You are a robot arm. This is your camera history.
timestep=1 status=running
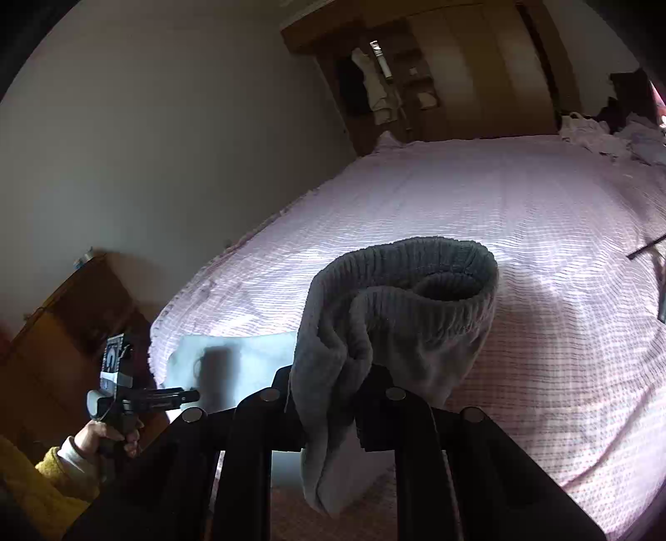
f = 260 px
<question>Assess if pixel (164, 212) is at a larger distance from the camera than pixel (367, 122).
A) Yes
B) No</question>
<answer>B</answer>
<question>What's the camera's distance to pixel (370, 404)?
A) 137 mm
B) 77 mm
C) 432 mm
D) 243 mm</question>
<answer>B</answer>
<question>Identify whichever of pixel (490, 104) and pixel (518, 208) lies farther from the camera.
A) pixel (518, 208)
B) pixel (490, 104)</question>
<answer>B</answer>
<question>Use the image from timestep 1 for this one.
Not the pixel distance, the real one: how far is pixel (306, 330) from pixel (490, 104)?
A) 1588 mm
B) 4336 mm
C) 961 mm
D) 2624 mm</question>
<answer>D</answer>
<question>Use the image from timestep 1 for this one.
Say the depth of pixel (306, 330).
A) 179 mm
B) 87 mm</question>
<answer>B</answer>
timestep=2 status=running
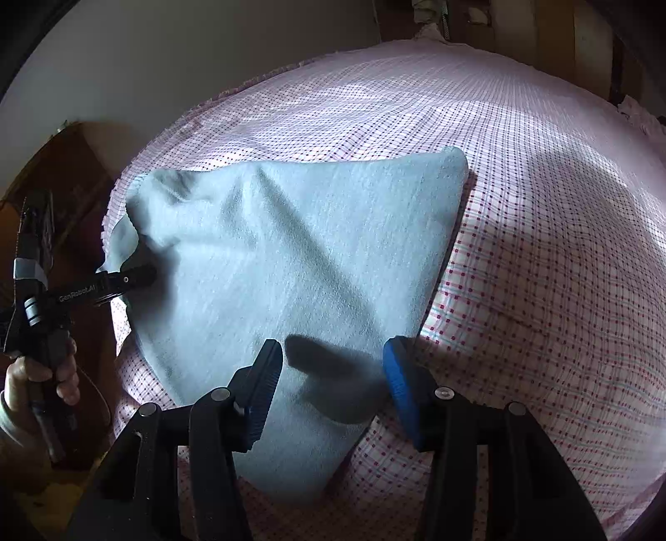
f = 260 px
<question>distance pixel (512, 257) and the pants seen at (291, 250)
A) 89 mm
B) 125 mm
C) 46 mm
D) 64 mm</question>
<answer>B</answer>
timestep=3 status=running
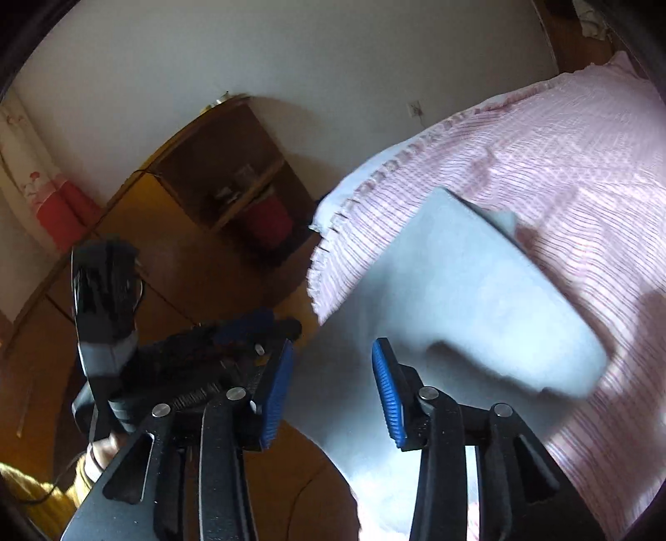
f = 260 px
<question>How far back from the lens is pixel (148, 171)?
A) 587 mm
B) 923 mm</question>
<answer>A</answer>
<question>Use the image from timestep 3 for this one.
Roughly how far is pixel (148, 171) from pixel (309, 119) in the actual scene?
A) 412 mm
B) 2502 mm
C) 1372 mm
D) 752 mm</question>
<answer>D</answer>
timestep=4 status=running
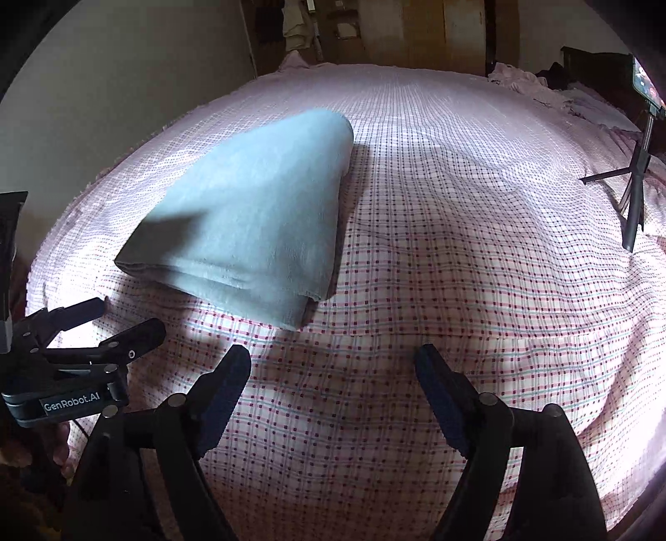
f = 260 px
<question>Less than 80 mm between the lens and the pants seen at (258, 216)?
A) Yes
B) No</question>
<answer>B</answer>
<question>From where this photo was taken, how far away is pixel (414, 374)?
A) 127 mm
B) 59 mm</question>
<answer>A</answer>
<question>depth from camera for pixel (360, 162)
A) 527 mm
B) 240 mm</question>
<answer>B</answer>
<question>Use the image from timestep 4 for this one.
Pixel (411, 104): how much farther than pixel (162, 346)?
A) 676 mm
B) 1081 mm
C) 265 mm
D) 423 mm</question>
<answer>C</answer>
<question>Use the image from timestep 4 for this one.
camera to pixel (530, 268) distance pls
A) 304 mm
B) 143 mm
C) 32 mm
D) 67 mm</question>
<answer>B</answer>
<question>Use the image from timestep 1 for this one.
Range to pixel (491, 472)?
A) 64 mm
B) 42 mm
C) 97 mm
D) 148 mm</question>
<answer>B</answer>
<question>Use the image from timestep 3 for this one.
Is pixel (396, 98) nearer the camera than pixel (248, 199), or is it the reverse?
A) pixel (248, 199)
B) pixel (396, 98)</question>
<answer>A</answer>
